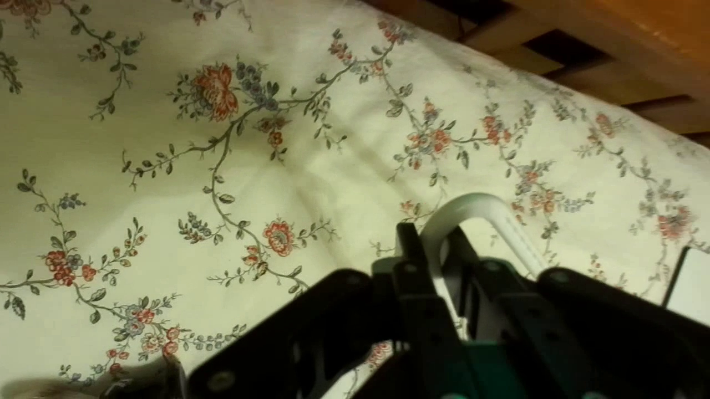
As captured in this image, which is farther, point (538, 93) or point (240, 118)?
point (538, 93)

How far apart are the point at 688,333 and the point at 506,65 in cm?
31.7

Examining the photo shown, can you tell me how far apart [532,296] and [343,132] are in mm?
221

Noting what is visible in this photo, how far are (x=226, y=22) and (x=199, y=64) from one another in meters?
0.037

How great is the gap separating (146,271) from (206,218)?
0.177 feet

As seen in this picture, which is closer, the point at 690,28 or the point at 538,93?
the point at 690,28

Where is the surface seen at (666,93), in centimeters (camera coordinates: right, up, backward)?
(28.1, 9.9, -37.0)

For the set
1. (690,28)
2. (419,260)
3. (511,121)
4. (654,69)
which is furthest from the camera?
(511,121)

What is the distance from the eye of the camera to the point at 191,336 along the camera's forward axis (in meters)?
0.295

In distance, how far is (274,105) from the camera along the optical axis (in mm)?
291

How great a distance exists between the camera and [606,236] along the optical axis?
0.388 metres

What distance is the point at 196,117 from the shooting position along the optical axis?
10.86 inches

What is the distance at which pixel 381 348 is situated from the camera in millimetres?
334

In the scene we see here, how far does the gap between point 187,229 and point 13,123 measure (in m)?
0.118

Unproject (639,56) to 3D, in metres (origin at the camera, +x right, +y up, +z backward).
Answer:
(0.187, 0.097, -0.269)

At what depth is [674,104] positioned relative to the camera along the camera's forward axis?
378 mm

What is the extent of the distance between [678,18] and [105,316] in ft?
1.349

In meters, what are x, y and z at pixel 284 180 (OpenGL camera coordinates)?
(-0.053, 0.016, -0.294)

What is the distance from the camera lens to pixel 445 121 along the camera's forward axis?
0.333m

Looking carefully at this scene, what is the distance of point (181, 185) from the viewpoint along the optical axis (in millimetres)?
277

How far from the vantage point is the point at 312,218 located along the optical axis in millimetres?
304

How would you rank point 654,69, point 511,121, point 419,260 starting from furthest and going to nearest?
point 511,121 > point 654,69 > point 419,260
